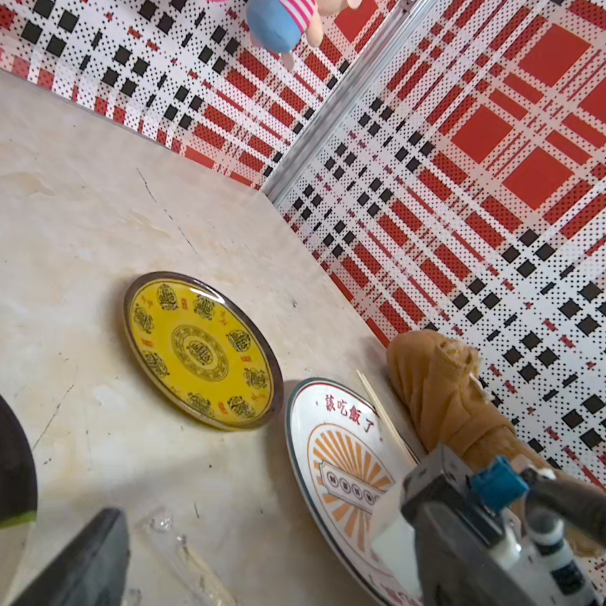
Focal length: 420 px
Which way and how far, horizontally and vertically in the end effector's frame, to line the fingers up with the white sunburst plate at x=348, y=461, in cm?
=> right by 7.0 cm / down by 20.9 cm
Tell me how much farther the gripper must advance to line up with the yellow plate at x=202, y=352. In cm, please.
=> 22.7 cm
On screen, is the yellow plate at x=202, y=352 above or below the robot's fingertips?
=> above
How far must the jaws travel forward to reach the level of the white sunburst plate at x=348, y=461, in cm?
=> 20.8 cm
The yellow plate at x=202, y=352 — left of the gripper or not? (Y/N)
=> Y
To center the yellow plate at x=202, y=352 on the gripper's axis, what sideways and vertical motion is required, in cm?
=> left by 5.5 cm / down by 11.3 cm
